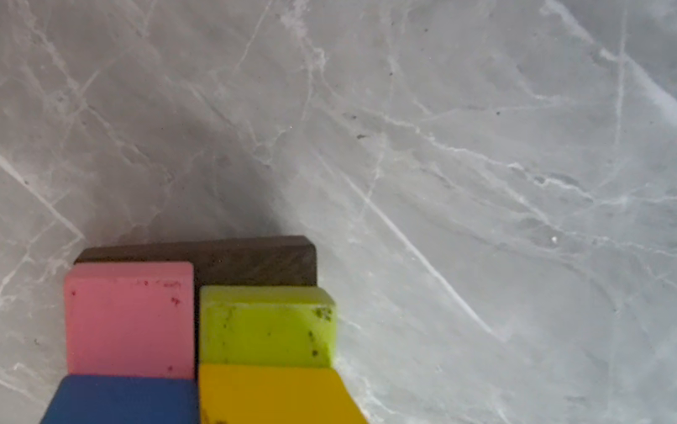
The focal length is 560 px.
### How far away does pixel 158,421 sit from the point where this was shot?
About 10.1cm

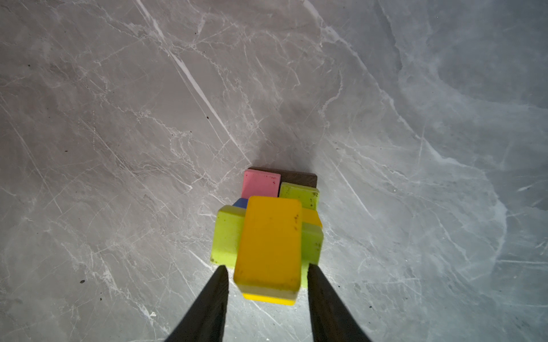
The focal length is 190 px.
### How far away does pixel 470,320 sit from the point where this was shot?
About 18.2cm

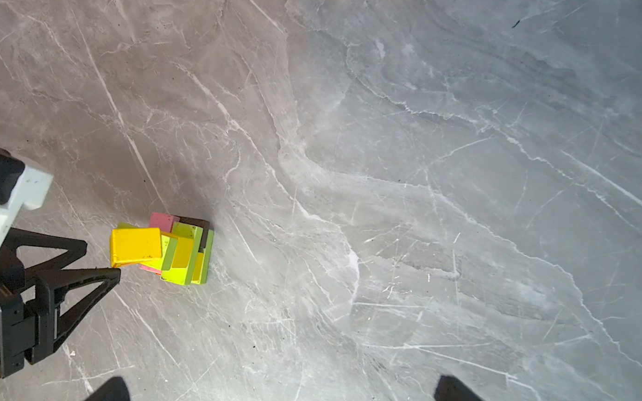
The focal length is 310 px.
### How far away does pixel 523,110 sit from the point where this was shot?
About 35.5cm

